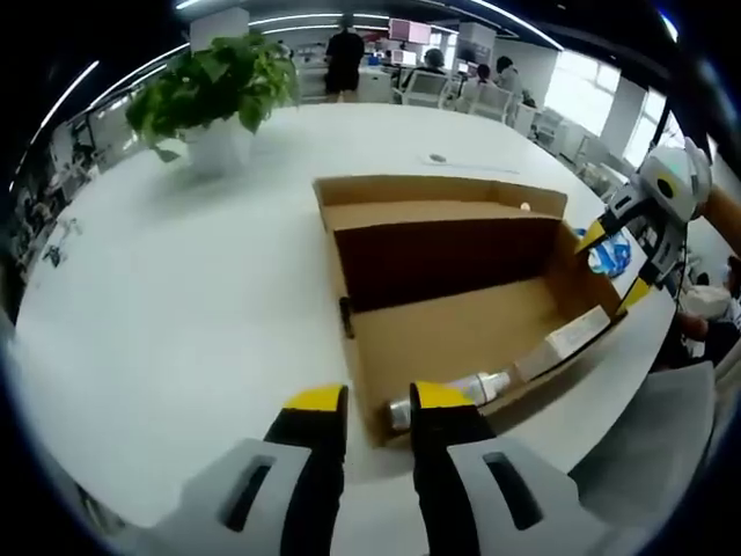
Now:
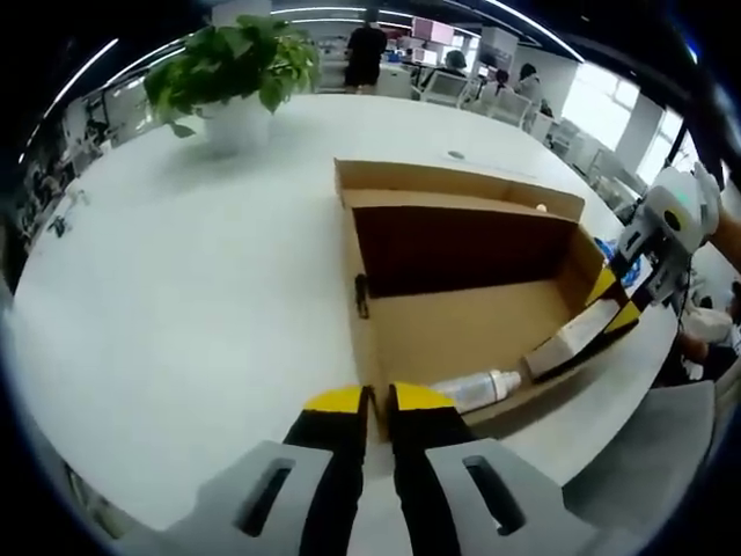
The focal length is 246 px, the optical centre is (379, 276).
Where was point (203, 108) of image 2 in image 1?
[185, 133]
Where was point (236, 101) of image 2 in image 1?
[217, 123]
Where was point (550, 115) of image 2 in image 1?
[533, 105]
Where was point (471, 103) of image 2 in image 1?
[454, 101]
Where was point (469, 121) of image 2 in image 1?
[452, 120]
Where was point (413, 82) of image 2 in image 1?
[394, 84]
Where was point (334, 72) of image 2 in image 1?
[314, 80]
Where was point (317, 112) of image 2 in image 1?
[299, 125]
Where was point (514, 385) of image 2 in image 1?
[503, 385]
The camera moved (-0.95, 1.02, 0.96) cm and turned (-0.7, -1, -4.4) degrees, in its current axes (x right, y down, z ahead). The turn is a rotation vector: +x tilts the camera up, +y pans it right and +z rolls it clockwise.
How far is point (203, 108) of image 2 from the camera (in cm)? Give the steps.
Same point in image 1: (185, 133)
Lens distortion: too large to triangulate
Depth: about 27.0 cm
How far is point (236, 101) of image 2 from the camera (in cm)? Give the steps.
Same point in image 1: (217, 123)
Lens distortion: too large to triangulate
Depth: about 29.4 cm
